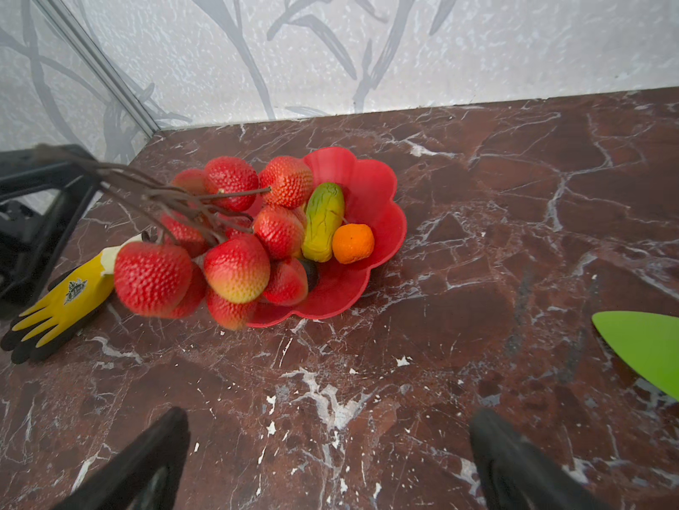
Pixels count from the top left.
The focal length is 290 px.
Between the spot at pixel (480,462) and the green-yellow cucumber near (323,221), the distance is 11 in.
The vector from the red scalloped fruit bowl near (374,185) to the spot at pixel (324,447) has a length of 11 in.
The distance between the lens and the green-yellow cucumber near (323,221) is 14 in.
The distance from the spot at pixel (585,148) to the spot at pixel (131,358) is 25 in.
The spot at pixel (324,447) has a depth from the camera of 10 in.
